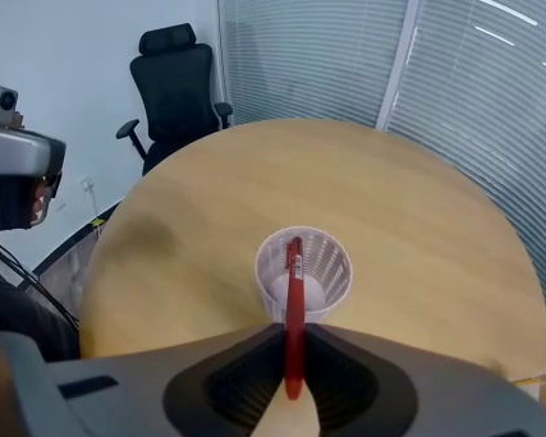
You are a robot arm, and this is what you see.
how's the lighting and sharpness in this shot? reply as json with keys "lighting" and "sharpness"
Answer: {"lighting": "bright enough to see everything clearly", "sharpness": "a bit soft"}
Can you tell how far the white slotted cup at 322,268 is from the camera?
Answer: Looking through the camera, the white slotted cup at 322,268 is about 8.3 in away.
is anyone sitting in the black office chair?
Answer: no, it's empty
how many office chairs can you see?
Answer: one
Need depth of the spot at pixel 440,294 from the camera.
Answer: The spot at pixel 440,294 sits 8.6 in from the camera.
